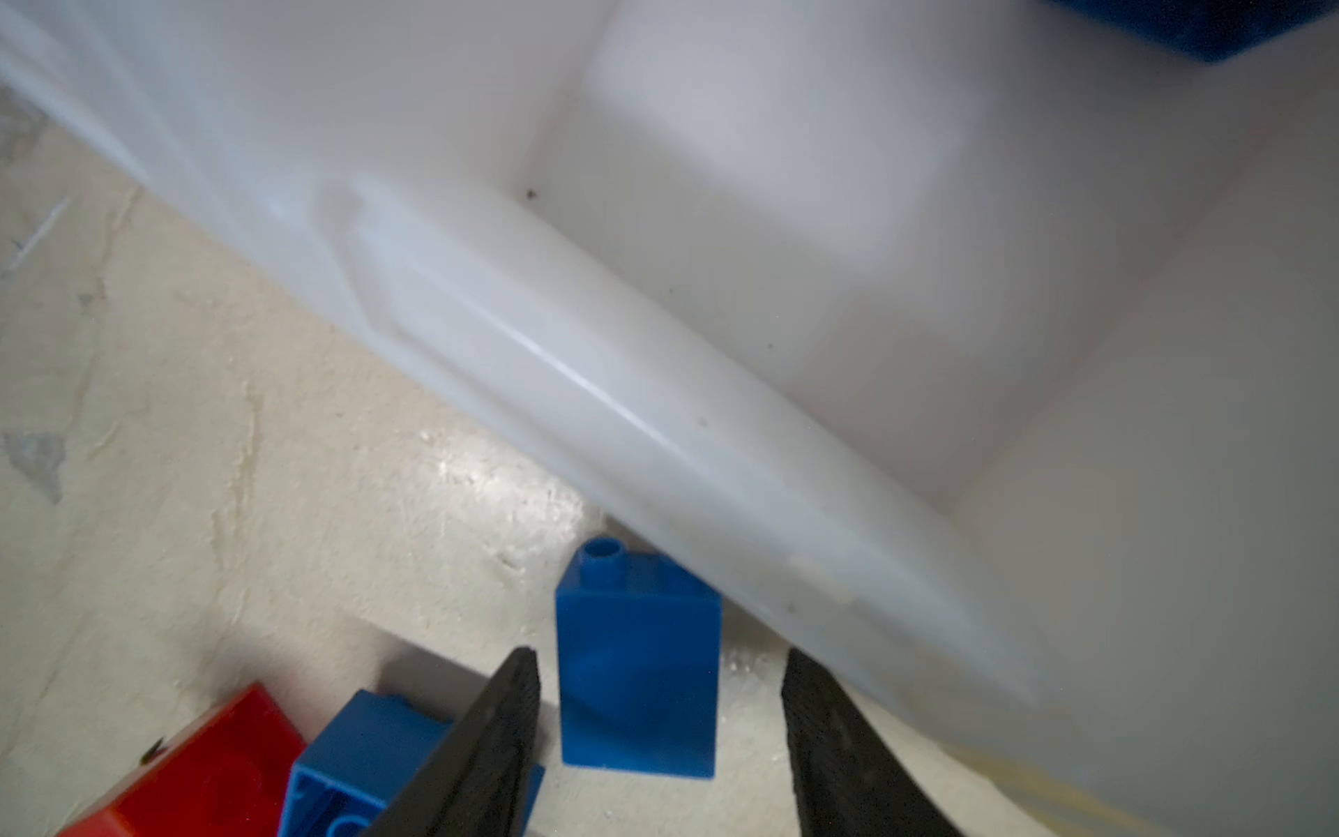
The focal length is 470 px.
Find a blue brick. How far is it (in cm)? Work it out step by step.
Location: (639, 614)
Opposite edges: (558, 652), (719, 661)
Apparent span = sqrt((719 - 558)^2 + (661 - 652)^2) = 161 px
Physical span: about 3.1 cm
Depth = focal length * physical span / apparent span = 470 * 3.1 / 161 = 9.0 cm
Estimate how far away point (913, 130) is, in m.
0.079
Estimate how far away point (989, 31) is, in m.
0.075
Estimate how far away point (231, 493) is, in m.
0.109
